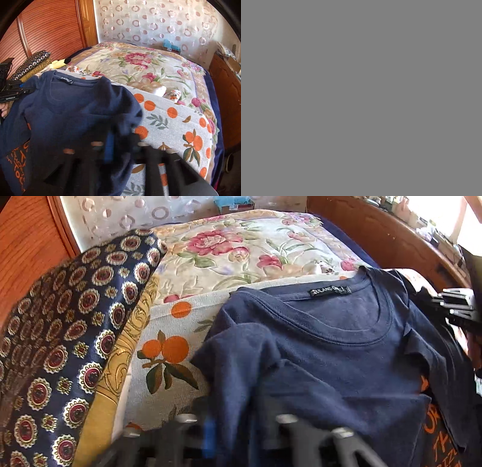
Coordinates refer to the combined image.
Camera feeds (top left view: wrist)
Find the distance between the bed seen at x=165, y=120 and the camera. A rough figure will do.
12 centimetres.
Find the distance between the orange-print white cloth seen at x=173, y=120 and the camera. A rough figure will do.
12 centimetres.
Find the distance between the surface at x=157, y=32 and the camera. A rough figure will do.
116 centimetres.
Find the distance between the surface at x=58, y=114 and the camera. A rough figure will do.
13 centimetres.
